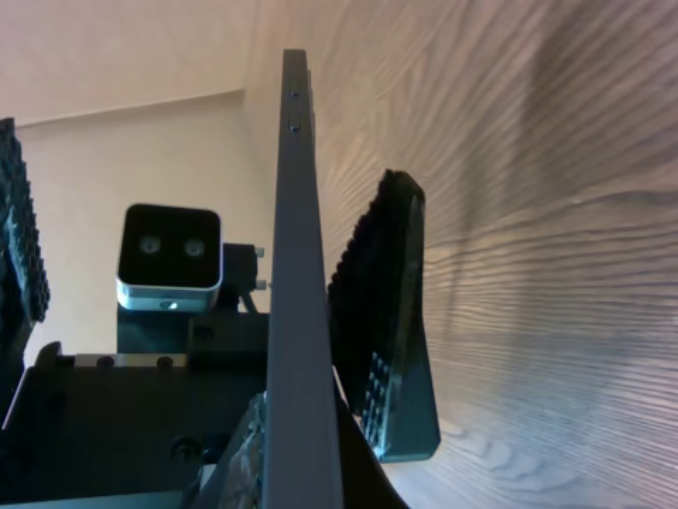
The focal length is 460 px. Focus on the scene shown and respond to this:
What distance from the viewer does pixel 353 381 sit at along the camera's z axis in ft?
0.479

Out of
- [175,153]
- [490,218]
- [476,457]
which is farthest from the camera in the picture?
[175,153]

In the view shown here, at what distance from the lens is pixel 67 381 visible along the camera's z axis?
136 millimetres

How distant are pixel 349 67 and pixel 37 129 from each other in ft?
2.209

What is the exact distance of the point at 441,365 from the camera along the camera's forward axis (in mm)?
420

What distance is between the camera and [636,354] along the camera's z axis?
0.225 m

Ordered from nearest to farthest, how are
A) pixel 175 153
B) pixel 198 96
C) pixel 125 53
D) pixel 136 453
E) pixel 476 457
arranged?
pixel 136 453, pixel 476 457, pixel 125 53, pixel 198 96, pixel 175 153

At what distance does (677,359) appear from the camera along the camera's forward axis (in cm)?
20.7

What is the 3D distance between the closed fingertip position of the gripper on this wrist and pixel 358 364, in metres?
0.050

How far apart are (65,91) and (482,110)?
2.196 ft

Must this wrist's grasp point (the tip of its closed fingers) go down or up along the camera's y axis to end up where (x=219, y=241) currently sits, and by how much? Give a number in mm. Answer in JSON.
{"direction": "up", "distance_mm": 40}

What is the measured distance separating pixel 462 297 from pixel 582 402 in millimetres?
108

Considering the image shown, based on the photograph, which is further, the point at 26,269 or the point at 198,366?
the point at 198,366

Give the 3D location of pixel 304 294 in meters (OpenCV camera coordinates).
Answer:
(-0.006, 0.007, 0.081)

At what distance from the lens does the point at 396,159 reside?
0.378 meters

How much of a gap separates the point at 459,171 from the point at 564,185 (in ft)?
0.275

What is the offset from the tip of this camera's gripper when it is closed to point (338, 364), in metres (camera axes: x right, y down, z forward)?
(0.005, 0.003, 0.064)

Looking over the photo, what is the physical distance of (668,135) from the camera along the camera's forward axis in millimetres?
181

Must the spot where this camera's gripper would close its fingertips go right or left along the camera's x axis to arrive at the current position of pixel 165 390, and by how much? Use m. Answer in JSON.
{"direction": "left", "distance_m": 0.049}

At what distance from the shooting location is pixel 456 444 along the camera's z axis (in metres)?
0.440

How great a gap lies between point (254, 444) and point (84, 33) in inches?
25.79

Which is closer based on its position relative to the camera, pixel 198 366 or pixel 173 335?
pixel 198 366

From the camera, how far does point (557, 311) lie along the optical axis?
0.866 ft

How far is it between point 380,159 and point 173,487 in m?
0.332

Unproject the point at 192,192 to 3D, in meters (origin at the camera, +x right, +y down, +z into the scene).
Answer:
(-0.276, -0.116, 0.851)

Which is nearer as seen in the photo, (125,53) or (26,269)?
(26,269)

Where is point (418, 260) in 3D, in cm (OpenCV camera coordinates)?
(2.1, 0.2, 12.2)
